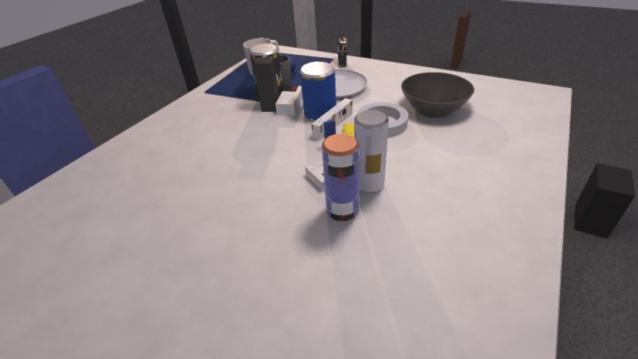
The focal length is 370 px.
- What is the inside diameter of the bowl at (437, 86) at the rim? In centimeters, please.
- 14.5cm
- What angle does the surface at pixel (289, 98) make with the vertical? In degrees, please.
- 90 deg
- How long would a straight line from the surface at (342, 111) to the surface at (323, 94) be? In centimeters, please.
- 5.8cm
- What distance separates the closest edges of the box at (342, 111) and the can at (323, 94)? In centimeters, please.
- 0.5cm
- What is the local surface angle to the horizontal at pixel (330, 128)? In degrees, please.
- 90 deg
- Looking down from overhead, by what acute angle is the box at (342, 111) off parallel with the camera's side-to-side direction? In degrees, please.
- 54 deg
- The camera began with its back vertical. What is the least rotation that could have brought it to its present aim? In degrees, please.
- 39 deg
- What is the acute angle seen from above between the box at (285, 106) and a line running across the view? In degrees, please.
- 80 deg
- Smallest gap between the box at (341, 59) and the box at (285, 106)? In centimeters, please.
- 19.0cm
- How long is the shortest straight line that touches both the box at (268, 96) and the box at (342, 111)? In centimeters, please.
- 13.6cm
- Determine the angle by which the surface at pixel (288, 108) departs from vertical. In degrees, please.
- 1 deg
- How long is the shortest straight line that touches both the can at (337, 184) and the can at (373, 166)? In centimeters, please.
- 2.9cm
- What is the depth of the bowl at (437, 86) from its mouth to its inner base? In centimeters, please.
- 5.1cm
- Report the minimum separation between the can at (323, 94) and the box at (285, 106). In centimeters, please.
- 2.0cm
